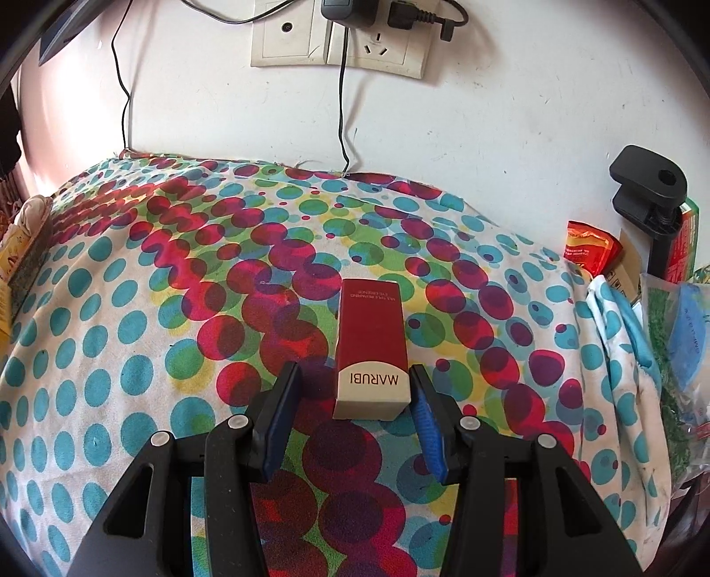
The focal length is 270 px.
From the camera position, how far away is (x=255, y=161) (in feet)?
0.897

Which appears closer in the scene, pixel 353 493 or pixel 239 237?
pixel 353 493

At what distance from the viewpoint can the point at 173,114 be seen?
242 mm

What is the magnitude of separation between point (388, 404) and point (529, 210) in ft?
0.811

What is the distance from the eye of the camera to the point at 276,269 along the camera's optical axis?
6.70 inches

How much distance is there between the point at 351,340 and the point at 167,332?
0.109 metres

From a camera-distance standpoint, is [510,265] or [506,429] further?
[510,265]

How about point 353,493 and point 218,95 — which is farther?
point 218,95

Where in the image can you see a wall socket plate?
(337,37)

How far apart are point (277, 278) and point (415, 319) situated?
0.088 metres

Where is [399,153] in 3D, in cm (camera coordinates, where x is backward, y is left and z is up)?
(-23.3, -4.4, 14.3)

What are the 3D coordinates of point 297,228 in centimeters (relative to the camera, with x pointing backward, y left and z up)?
(-19.9, 4.2, 5.6)

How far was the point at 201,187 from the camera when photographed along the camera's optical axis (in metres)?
0.231

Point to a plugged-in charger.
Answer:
[350, 11]

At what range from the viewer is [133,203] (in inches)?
8.29

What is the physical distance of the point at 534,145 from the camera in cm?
17.8

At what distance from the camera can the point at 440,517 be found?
0.089 m

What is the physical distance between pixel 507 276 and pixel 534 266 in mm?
49

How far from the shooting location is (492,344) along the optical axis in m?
0.152

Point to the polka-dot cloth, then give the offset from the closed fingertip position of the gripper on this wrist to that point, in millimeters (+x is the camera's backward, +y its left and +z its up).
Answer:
(133, 355), offset (11, 128, 6)
